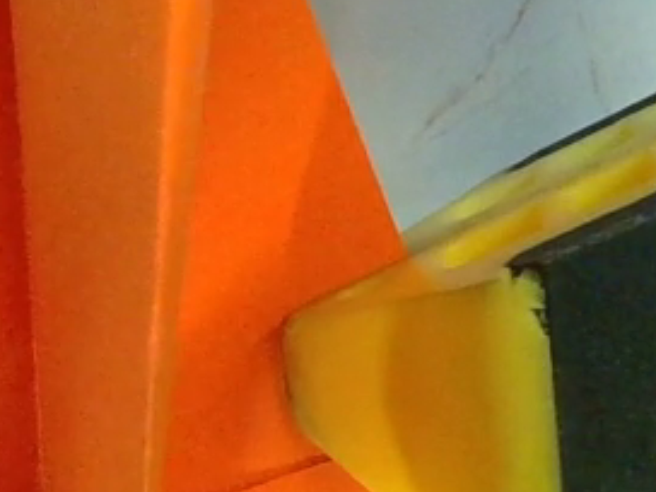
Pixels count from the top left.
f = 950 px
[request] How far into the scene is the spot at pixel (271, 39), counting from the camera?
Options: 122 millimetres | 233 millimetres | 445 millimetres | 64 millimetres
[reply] 122 millimetres
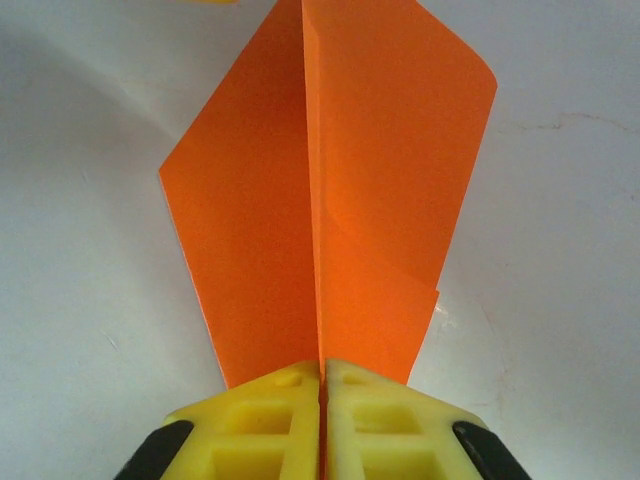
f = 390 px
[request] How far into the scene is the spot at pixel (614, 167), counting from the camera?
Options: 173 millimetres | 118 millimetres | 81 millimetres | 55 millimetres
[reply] 173 millimetres
